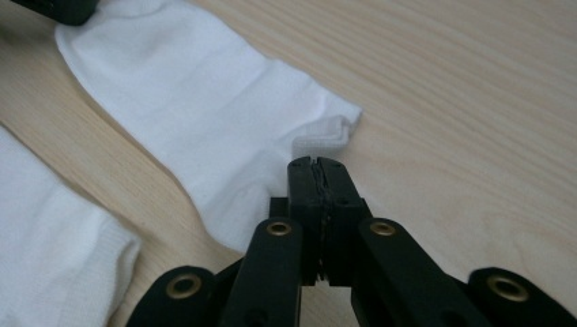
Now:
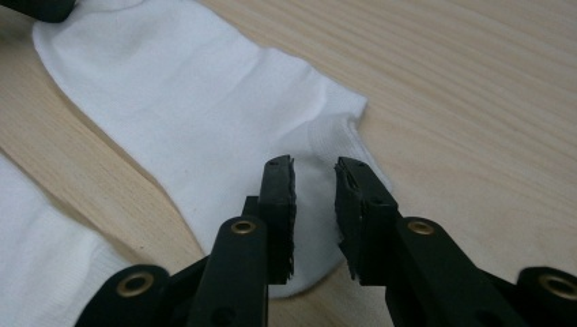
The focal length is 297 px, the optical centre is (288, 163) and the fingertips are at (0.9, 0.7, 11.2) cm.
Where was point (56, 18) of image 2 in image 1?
[75, 21]
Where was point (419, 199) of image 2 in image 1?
[387, 187]
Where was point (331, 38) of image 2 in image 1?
[317, 44]
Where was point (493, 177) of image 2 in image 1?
[451, 170]
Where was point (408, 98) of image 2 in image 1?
[383, 100]
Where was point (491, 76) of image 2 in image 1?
[456, 83]
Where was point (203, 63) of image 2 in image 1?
[213, 68]
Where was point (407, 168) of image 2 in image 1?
[378, 160]
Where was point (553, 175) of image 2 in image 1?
[501, 168]
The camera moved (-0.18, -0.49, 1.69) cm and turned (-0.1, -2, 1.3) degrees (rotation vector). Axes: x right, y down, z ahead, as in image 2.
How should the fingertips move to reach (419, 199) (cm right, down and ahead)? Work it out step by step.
In image 1: (387, 187)
Lens distortion: small
Without the rotation = (387, 187) rotated by (0.1, 2, -1.3) degrees = (399, 184)
Disparity in x = 399 - 419 = -20 px
Pixels from centre = 399 - 288 = 111 px
Depth = (focal length * move right - pixels from centre * move ahead) / disparity = (297 * (-0.18) - 111 * 1.69) / (-20) = (-53.46 - 187.59) / (-20) = -241.05 / (-20) = 12.1 cm
Right of the camera = (x - centre x) * depth / focal length = (419 - 288) * 12.1 / 297 = 5.3 cm
Down from the camera = (y - centre y) * depth / focal length = (199 - 163) * 12.1 / 297 = 1.5 cm
From the fingertips = (right, down, depth) - fingertips = (5.3, 1.5, 12.1) - (0.9, 0.7, 11.2) = (4.4, 0.8, 0.9) cm
Would closing now pinch that exact spot? maybe
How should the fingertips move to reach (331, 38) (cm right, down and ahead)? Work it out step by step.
In image 1: (317, 44)
Lens distortion: small
Without the rotation = (317, 44) rotated by (0.1, 2, -1.3) degrees = (325, 42)
Disparity in x = 325 - 331 = -6 px, too small to triangulate
Depth by eye: about 15.8 cm
Right of the camera = (x - centre x) * depth / focal length = (331 - 288) * 15.8 / 297 = 2.3 cm
Down from the camera = (y - centre y) * depth / focal length = (38 - 163) * 15.8 / 297 = -6.6 cm
From the fingertips = (right, down, depth) - fingertips = (2.3, -6.6, 15.8) - (0.9, 0.7, 11.2) = (1.4, -7.3, 4.6) cm
Would closing now pinch that exact spot? no
